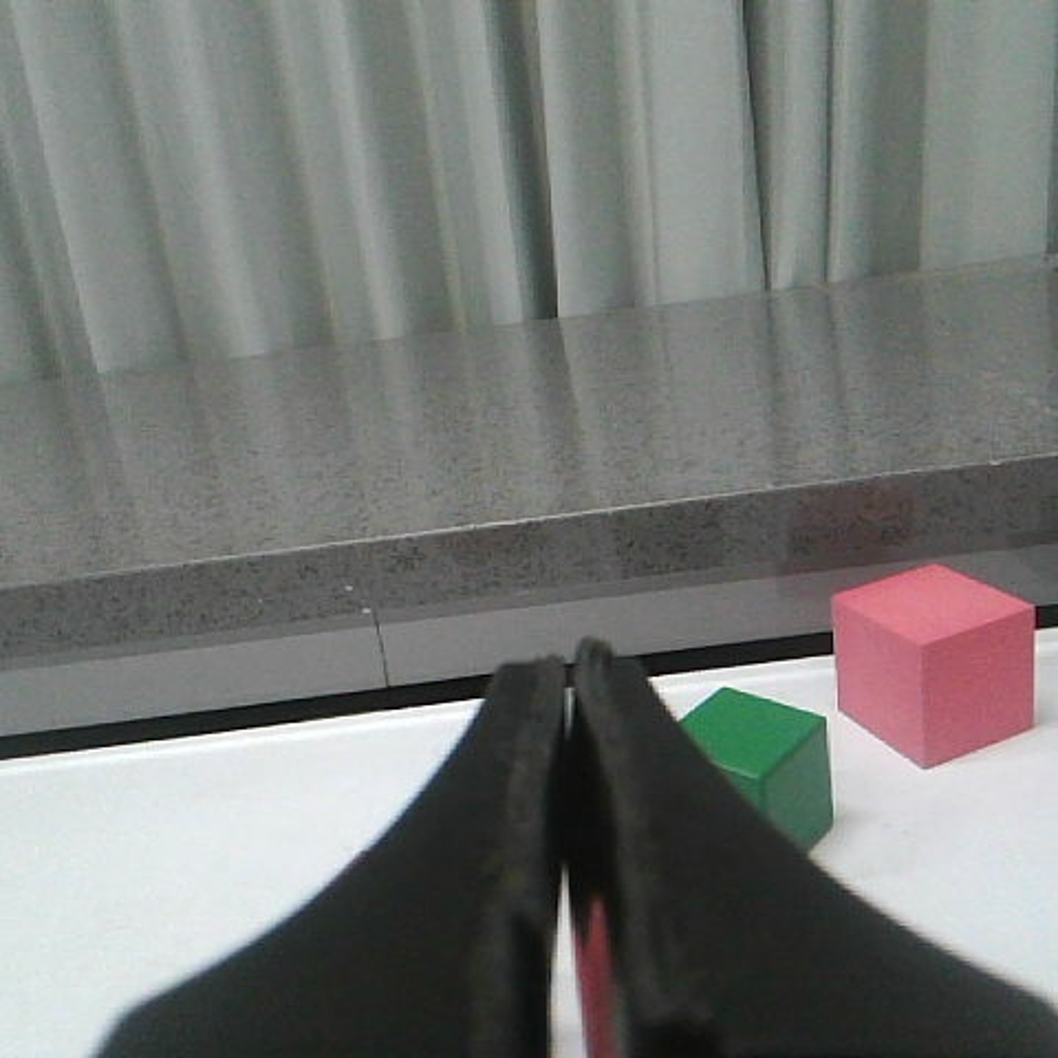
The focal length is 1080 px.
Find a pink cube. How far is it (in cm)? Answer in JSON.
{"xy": [933, 649], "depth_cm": 44.8}
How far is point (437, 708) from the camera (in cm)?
56.4
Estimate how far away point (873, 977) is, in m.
0.064
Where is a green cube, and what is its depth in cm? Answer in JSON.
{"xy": [768, 743], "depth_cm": 40.9}
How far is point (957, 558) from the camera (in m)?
0.553
